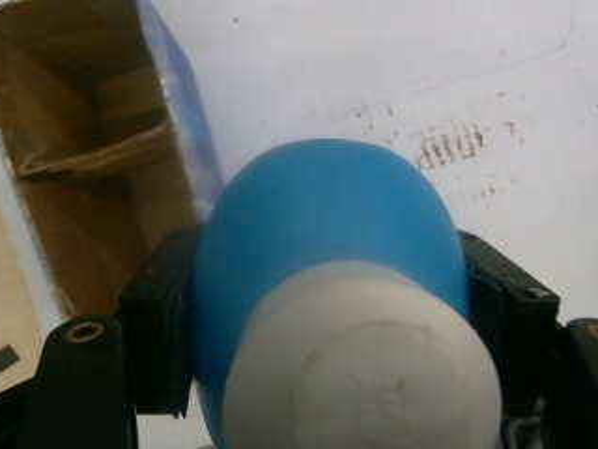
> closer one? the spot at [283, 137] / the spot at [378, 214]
spot at [378, 214]
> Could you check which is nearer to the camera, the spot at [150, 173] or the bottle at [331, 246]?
bottle at [331, 246]
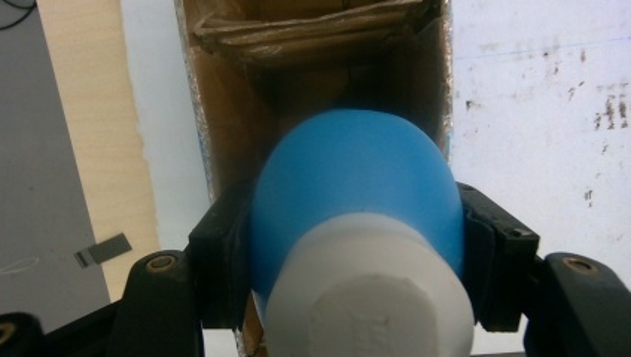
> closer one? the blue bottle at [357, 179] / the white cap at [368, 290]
white cap
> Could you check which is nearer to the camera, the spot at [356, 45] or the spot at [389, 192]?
spot at [389, 192]
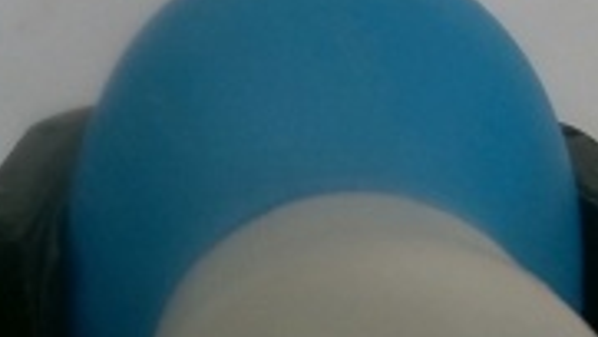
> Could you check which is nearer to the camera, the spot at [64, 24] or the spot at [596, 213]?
spot at [596, 213]
